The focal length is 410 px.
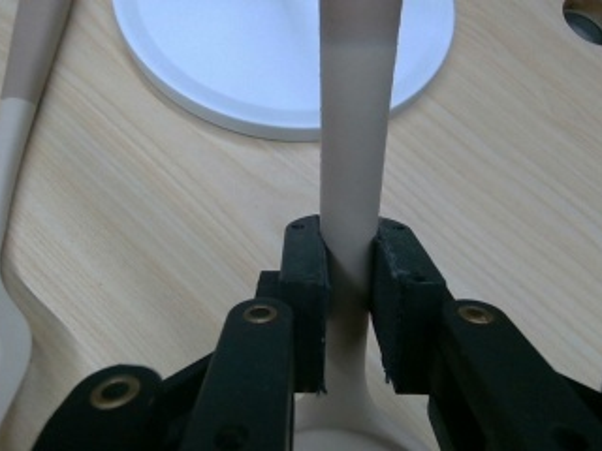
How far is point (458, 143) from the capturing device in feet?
0.777

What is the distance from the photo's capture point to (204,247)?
0.661 ft

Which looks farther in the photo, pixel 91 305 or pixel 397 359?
pixel 91 305

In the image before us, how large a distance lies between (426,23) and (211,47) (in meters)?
0.132

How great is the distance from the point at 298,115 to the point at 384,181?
5.9 centimetres

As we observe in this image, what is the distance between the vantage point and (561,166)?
240 millimetres

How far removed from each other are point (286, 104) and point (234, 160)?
42mm

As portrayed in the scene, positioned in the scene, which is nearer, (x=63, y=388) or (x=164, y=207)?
(x=63, y=388)

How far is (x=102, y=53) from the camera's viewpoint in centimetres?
23.2

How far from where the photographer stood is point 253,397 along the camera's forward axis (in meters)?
0.053

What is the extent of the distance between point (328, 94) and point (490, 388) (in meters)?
0.055

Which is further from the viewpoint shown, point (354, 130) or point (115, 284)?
point (115, 284)

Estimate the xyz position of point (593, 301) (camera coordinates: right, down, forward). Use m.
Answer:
(0.156, 0.041, 0.213)

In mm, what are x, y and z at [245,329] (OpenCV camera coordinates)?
(-9, 17, 67)

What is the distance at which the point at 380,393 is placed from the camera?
188mm

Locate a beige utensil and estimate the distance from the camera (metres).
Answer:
(354, 141), 0.079 metres

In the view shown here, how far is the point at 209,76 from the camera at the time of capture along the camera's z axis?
22.3 centimetres

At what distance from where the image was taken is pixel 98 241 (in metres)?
0.197
